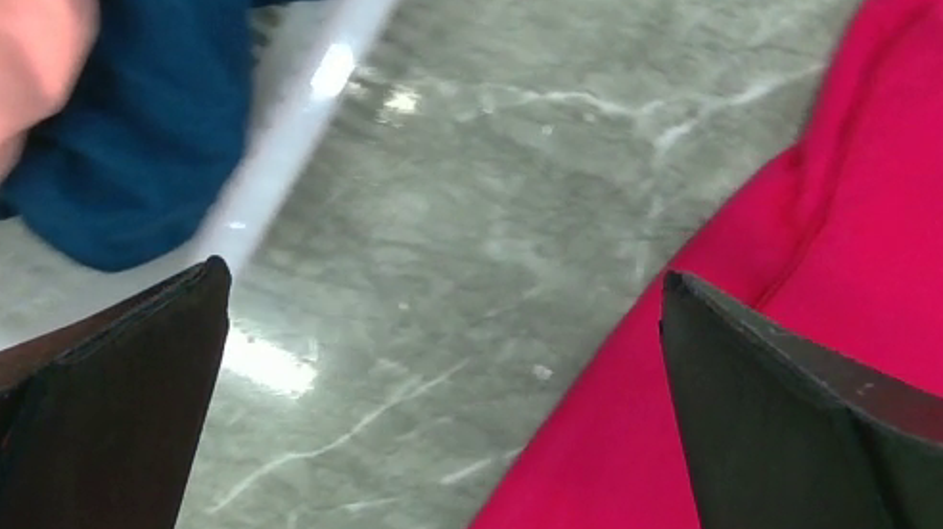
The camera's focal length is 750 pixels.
Prompt: How much distance separates the camera from the teal-blue t-shirt at pixel (169,56)?
Response: 250 millimeters.

Prompt: Identify whether the teal-blue t-shirt at pixel (169,56) is left or right of the gripper in the image.
Response: Left.

